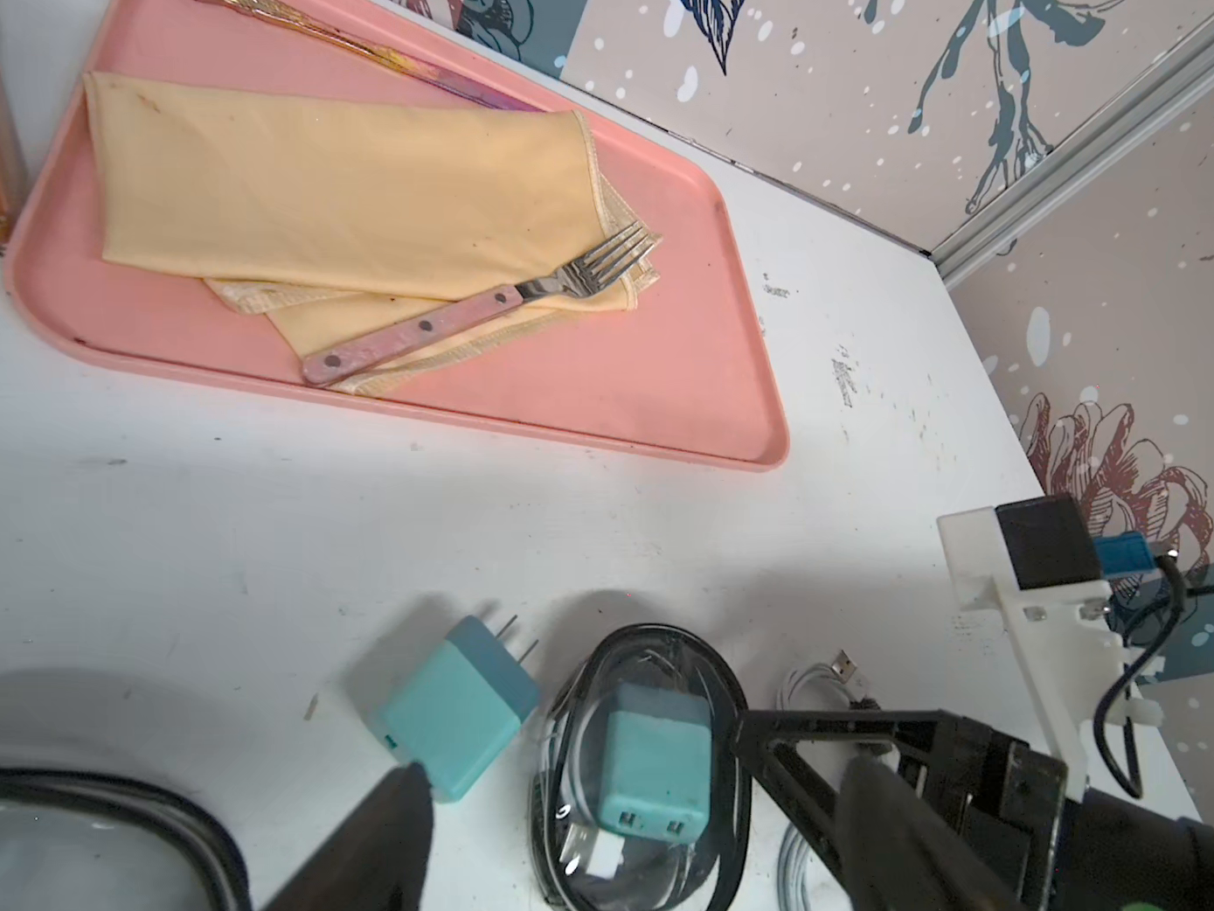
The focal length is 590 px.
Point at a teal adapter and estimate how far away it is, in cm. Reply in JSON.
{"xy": [658, 740], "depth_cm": 22.1}
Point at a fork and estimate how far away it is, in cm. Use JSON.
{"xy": [600, 266], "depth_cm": 36.7}
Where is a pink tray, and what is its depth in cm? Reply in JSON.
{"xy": [652, 379], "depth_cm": 36.6}
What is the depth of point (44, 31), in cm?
25.5
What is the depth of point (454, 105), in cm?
37.3
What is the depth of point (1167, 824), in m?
0.17
